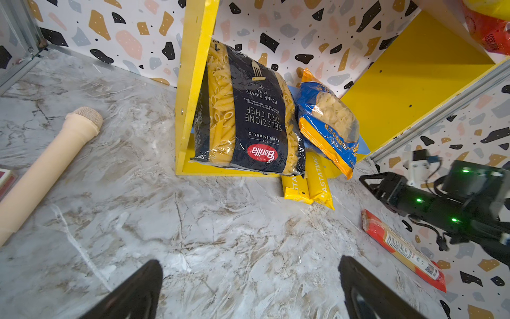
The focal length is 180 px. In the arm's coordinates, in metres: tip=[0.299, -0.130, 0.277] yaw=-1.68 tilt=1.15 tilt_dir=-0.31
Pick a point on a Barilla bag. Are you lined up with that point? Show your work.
Barilla bag: at (248, 116)
Going straight down, the gripper lands at: (181, 300)
Error right in the picture ≈ 0.028 m
Error up in the picture ≈ 0.212 m
Picture right, in the arm's axes = (cos(yaw), sin(yaw)) = (cos(-1.68), sin(-1.68)) = (-0.109, -0.994)
Picture up, in the arm's axes = (-sin(yaw), cos(yaw)) = (0.994, -0.109)
Move = error right * picture right + error up * picture up = 0.028 * (-0.109, -0.994) + 0.212 * (0.994, -0.109) = (0.208, -0.051) m
New position = tip + move = (0.299, -0.130) + (0.208, -0.051) = (0.507, -0.181) m
Distance to move = sqrt(0.208^2 + (-0.051)^2) = 0.214 m
Lined up (within 0.02 m)? 0.214 >= 0.02, so no
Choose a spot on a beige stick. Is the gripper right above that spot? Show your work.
Beige stick: at (50, 165)
Going straight down, the gripper lands at: (181, 300)
Error right in the picture ≈ -0.237 m
Error up in the picture ≈ 0.159 m
Picture right, in the arm's axes = (cos(yaw), sin(yaw)) = (cos(-1.68), sin(-1.68)) = (-0.109, -0.994)
Picture up, in the arm's axes = (-sin(yaw), cos(yaw)) = (0.994, -0.109)
Move = error right * picture right + error up * picture up = -0.237 * (-0.109, -0.994) + 0.159 * (0.994, -0.109) = (0.184, 0.218) m
New position = tip + move = (0.299, -0.130) + (0.184, 0.218) = (0.483, 0.088) m
Distance to move = sqrt(0.184^2 + 0.218^2) = 0.285 m
Lined up (within 0.02 m)? 0.285 >= 0.02, so no
